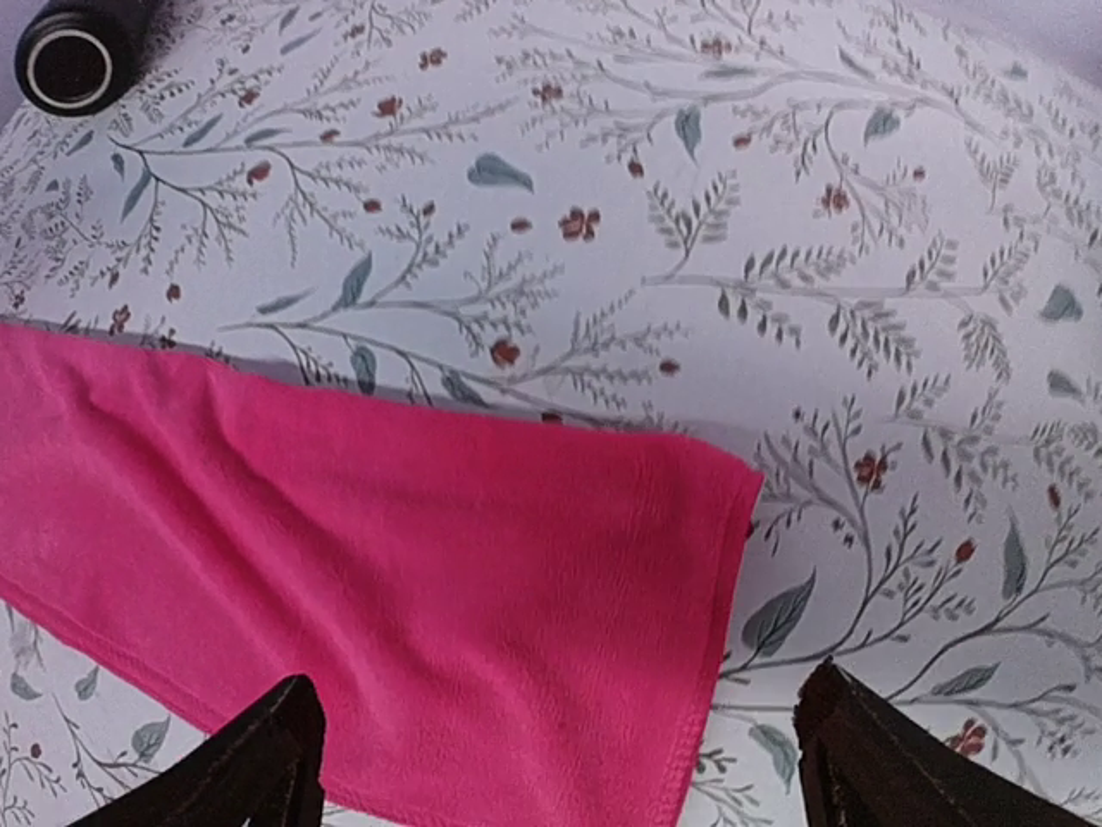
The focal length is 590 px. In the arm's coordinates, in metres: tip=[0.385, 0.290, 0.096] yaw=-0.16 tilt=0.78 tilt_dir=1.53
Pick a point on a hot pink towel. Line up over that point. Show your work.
Hot pink towel: at (500, 595)
Going straight down, the gripper lands at: (591, 665)
Error right in the picture ≈ -0.028 m
Error up in the picture ≈ 0.022 m
Picture right, in the arm's axes = (cos(yaw), sin(yaw)) = (cos(-0.16), sin(-0.16)) = (0.987, -0.159)
Picture up, in the arm's axes = (-sin(yaw), cos(yaw)) = (0.159, 0.987)
Move = error right * picture right + error up * picture up = -0.028 * (0.987, -0.159) + 0.022 * (0.159, 0.987) = (-0.024, 0.026) m
New position = tip + move = (0.385, 0.290) + (-0.024, 0.026) = (0.361, 0.316) m
Distance to move = sqrt((-0.024)^2 + 0.026^2) = 0.035 m
Lined up already (within 0.02 m)? 0.035 >= 0.02, so no
